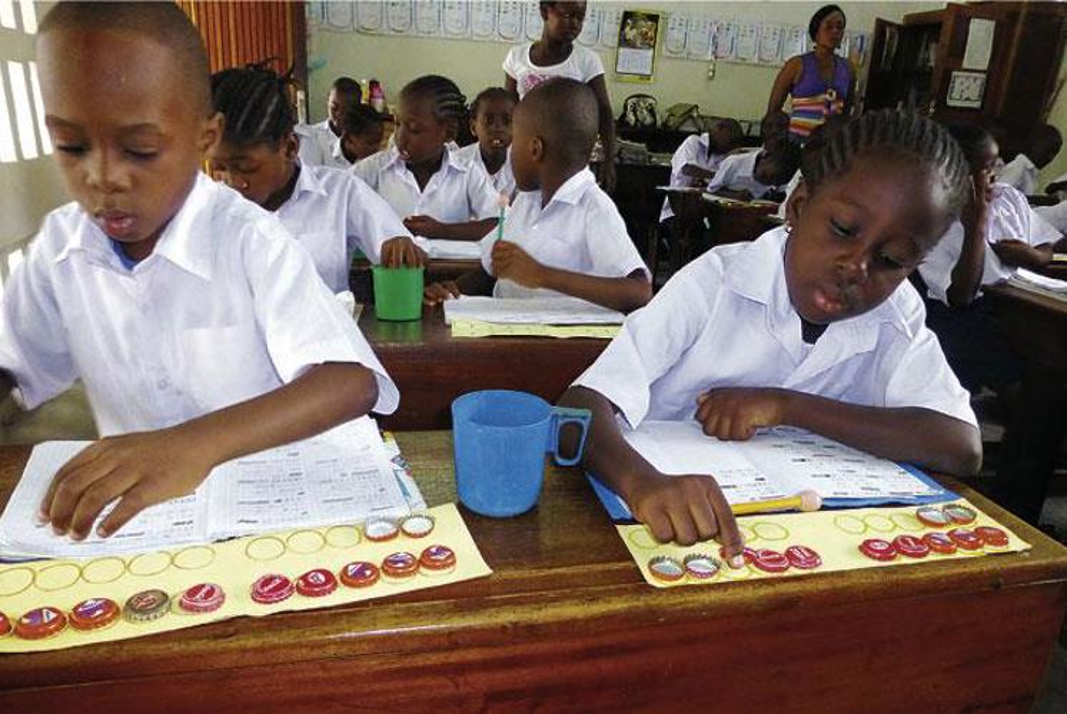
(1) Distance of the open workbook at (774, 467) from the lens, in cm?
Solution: Somewhere near 103.1 cm.
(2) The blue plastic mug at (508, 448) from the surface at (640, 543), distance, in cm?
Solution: approx 13.8 cm
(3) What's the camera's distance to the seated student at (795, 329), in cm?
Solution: Estimated at 124.3 cm.
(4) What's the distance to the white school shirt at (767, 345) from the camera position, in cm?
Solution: Estimated at 125.4 cm.
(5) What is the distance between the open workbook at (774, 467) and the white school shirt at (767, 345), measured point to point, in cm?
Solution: That's roughly 25.9 cm.
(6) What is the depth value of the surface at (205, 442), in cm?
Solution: It's 89.9 cm away.
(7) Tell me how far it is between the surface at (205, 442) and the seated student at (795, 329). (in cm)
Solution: Around 70.3 cm.
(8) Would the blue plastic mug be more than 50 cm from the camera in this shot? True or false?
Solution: True.
